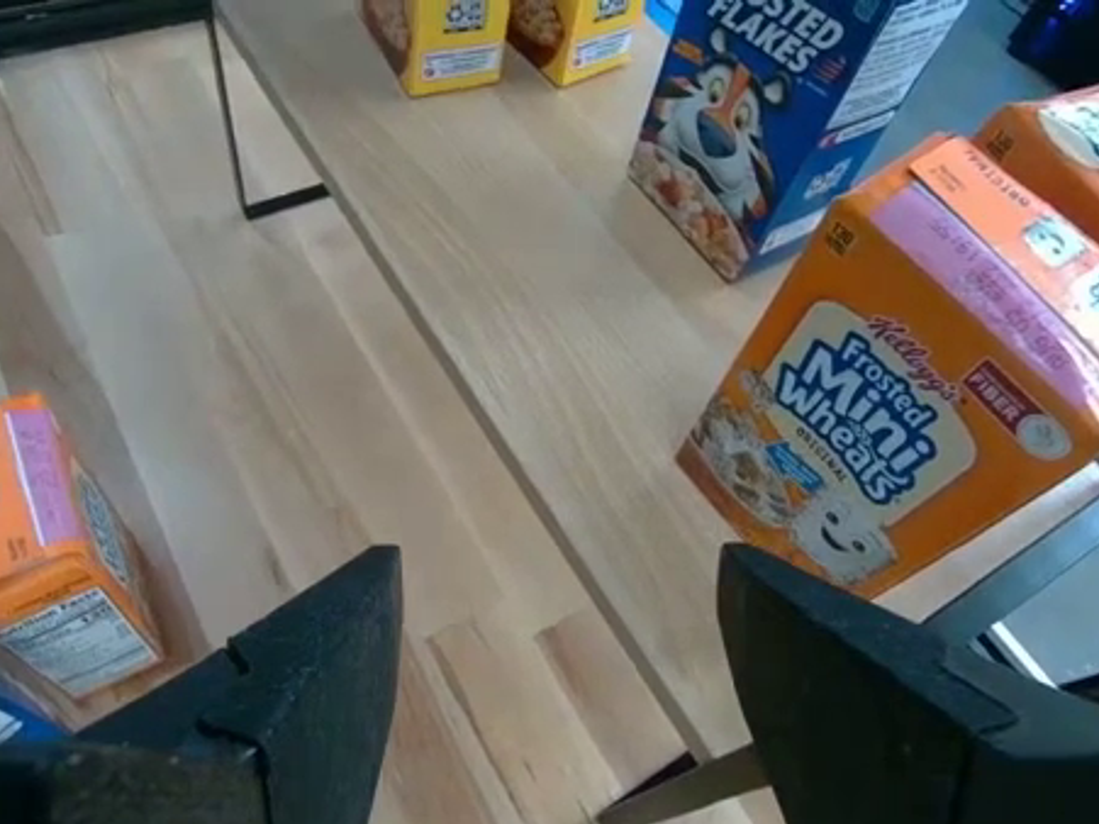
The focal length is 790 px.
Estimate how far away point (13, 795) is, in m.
0.035
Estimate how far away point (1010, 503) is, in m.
0.158
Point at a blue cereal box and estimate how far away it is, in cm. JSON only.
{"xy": [790, 71], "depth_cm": 24.9}
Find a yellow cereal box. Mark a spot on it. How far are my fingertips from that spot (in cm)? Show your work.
Where the fingertips would meet: at (572, 573), depth ≈ 10.9 cm
Yellow cereal box: at (439, 37), depth ≈ 32.4 cm
Forward = object depth - fingertip depth = 32.4 - 10.9 = 21.5 cm
Right of the fingertips ≈ -3.4 cm
Down from the fingertips ≈ -18.4 cm
Total distance = √(forward² + right² + down²) = √(21.5² + (-3.4)² + (-18.4)²) = 28.5 cm
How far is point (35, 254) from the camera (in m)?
0.459
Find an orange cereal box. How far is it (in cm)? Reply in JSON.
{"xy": [1095, 147], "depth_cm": 18.0}
